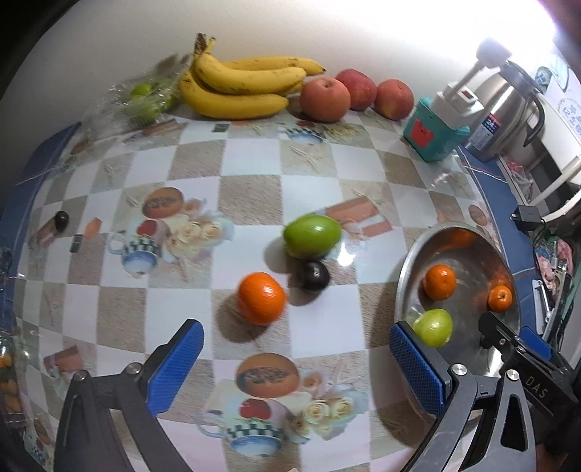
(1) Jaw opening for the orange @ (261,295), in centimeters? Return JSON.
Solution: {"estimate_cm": 3.5}
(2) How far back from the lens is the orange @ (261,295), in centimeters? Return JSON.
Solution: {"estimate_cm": 15.3}
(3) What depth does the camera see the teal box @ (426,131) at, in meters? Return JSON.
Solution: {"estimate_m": 0.255}
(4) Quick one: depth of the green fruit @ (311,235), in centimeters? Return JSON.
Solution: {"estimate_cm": 18.0}
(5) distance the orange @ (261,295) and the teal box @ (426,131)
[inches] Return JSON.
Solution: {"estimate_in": 12.8}
